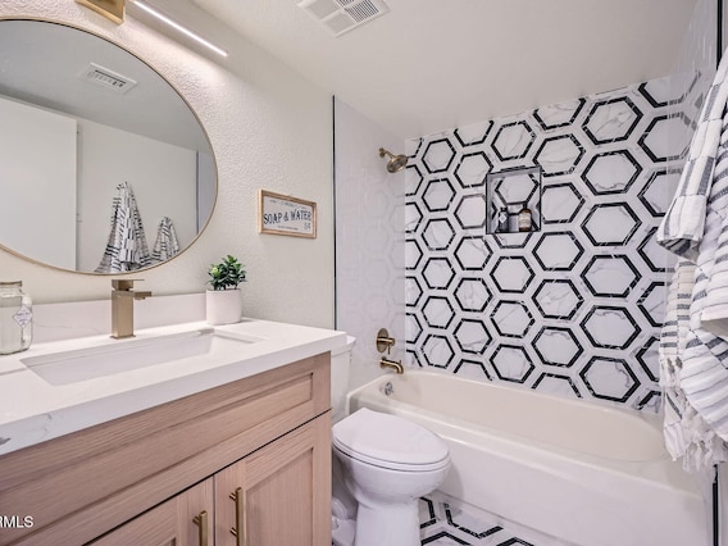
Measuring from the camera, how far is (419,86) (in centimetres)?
193

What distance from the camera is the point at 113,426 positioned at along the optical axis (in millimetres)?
560

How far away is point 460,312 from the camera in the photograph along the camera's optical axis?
2527 millimetres

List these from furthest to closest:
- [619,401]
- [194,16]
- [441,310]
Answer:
[441,310], [619,401], [194,16]

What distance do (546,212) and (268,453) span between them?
218 centimetres

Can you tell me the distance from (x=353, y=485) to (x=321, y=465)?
52cm

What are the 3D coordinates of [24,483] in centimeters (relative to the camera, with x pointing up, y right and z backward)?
(-31, -50, -48)

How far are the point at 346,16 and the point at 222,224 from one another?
3.28ft

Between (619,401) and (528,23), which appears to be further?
(619,401)

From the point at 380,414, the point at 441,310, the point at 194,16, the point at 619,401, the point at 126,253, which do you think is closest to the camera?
the point at 126,253

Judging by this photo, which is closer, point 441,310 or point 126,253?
point 126,253

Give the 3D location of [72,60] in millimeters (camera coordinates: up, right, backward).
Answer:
(653, -900, -1002)

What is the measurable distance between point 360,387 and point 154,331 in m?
1.39

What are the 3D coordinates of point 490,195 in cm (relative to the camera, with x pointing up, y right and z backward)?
(55, 89, -241)

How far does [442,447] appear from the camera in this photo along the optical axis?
1384 millimetres

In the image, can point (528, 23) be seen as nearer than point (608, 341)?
Yes

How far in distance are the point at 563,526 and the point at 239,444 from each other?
1407mm

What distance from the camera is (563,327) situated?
2.19m

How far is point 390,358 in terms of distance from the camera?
8.24ft

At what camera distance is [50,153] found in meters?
0.94

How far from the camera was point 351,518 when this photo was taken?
1613mm

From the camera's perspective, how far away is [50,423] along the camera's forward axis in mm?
477

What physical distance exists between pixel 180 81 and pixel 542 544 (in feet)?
7.96
